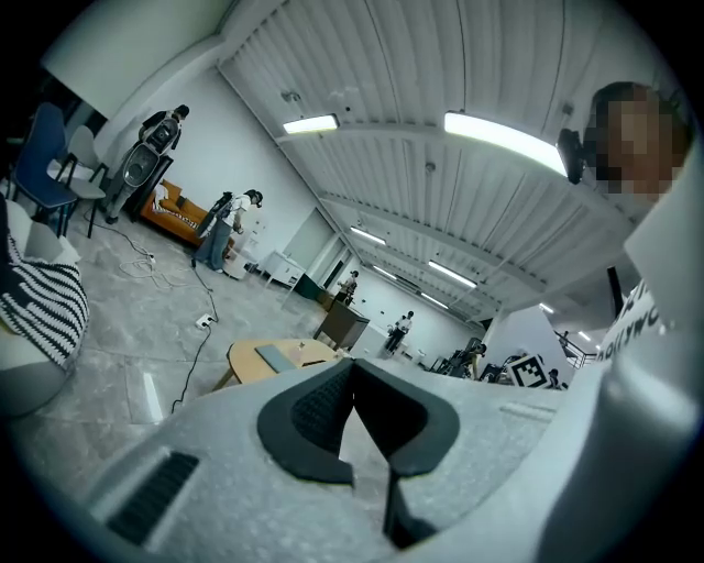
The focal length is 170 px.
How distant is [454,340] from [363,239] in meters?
4.389

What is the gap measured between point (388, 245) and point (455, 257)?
7.310 feet

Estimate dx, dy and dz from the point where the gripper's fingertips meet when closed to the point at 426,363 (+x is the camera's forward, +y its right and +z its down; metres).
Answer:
(4.500, 2.265, 2.704)

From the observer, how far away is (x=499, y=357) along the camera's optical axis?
301.3 cm

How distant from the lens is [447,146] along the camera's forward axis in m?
1.464

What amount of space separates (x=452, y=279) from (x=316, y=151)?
183.41 inches

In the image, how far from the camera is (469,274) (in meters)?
3.589

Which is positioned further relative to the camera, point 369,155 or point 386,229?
point 386,229

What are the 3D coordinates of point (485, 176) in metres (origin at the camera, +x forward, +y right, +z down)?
(1.459, 1.548, -1.178)

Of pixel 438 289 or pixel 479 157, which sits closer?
pixel 479 157

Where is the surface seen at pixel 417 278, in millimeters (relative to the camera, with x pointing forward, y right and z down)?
(5304, 2114, 84)

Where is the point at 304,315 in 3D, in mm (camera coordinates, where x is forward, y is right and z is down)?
(3608, -1136, 884)

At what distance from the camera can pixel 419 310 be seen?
511.2 centimetres

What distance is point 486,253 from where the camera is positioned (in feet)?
8.241

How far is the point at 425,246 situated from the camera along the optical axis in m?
3.887

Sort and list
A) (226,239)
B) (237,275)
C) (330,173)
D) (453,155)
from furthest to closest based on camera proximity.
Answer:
(330,173) → (237,275) → (226,239) → (453,155)

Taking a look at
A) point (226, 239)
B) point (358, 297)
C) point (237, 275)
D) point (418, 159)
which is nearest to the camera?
point (418, 159)

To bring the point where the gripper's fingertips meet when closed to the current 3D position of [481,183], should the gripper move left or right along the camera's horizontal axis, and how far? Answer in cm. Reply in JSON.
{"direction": "right", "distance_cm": 155.8}

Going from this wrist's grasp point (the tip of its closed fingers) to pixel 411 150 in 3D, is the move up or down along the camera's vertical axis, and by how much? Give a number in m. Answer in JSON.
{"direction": "up", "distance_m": 1.725}

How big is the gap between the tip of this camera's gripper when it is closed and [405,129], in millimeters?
2201

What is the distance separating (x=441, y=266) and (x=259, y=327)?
12.355 ft

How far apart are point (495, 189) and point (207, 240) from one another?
414.8 centimetres

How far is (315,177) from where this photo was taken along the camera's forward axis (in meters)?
3.957

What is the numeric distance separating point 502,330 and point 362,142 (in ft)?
16.592

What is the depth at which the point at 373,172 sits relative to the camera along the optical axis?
8.659ft

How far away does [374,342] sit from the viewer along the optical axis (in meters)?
3.867
